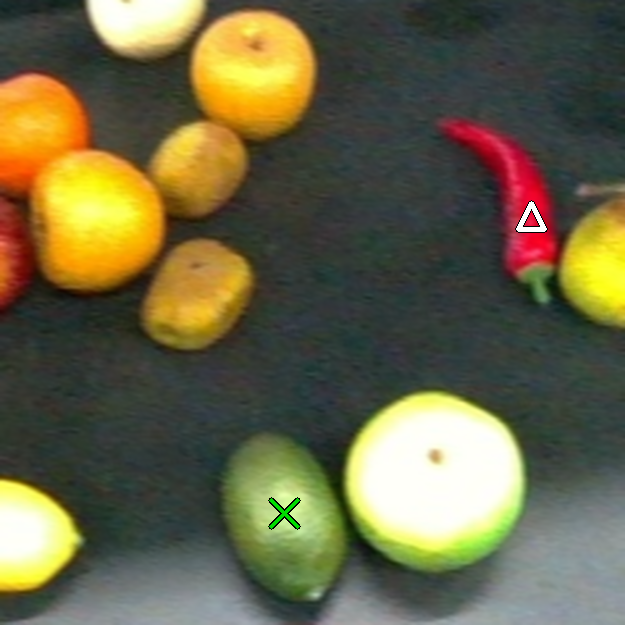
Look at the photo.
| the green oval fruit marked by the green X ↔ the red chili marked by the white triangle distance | 0.269 m |
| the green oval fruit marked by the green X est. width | 0.055 m |
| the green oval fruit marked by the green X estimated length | 0.088 m |
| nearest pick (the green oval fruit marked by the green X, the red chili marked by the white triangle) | the green oval fruit |
